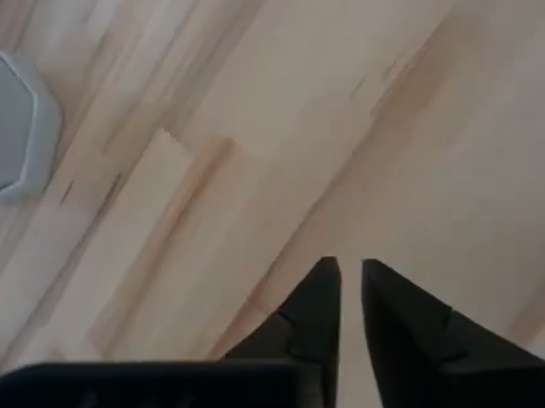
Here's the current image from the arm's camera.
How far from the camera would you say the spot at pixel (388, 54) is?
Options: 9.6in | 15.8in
9.6in
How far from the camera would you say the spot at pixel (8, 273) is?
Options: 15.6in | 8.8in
15.6in
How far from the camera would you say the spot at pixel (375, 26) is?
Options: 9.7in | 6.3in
9.7in
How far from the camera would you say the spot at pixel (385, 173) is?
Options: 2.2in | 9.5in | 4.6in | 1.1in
9.5in
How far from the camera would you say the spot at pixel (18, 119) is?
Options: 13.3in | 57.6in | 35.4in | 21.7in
13.3in
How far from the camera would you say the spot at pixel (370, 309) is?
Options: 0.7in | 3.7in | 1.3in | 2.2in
3.7in
